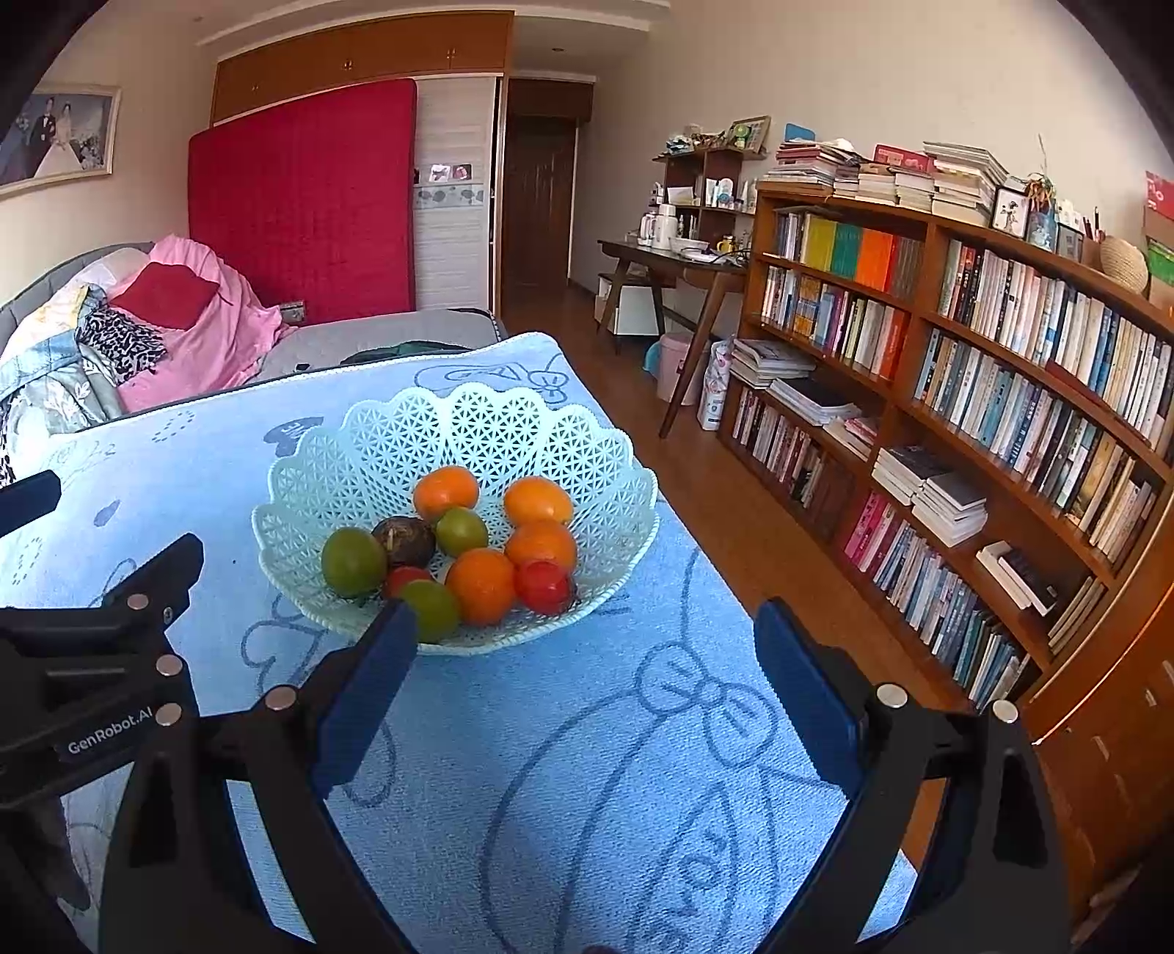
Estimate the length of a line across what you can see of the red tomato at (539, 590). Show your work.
Real size ~ 2.4 cm
Opposite edges: (525, 605), (562, 568)
Size in pixels = sqrt((562 - 525)**2 + (605 - 568)**2) = 52 px
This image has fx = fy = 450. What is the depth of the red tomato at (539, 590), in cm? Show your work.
Distance from the camera = focal length * real size / size in pixels = 450 * 2.4 / 52 = 20.8 cm
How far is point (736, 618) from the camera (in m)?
0.230
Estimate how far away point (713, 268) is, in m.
1.547
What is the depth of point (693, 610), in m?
0.233
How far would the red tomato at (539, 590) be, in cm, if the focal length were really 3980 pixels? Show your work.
Distance from the camera = focal length * real size / size in pixels = 3980 * 2.4 / 52 = 183.7 cm
